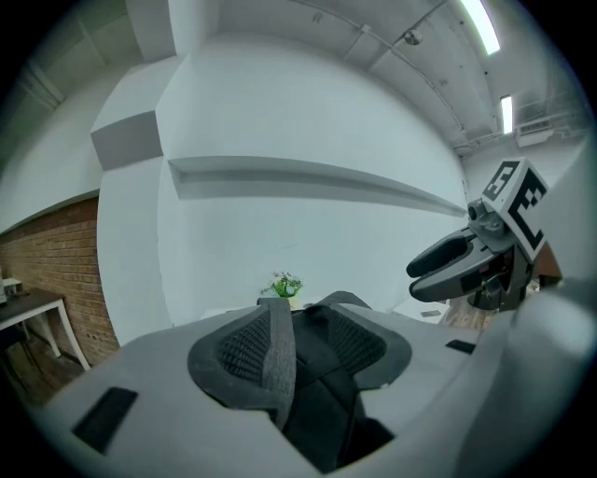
The depth of pixel (x=404, y=138) is 107.5 centimeters.
Looking at pixel (x=235, y=196) and pixel (x=388, y=247), the camera sits closer to pixel (x=235, y=196).
As far as I can tell, pixel (x=178, y=184) is 59.6 centimeters from the camera.
Seen from the camera, pixel (x=190, y=146) lies at a depth of 49.7 centimeters.
Pixel (x=201, y=239) is at a depth of 66.3 centimeters.
From where the picture was taken, pixel (x=353, y=243) is about 97.0 centimeters away.
The real-world distance between pixel (x=235, y=196) and pixel (x=201, y=239) is approximately 29.2 centimeters.
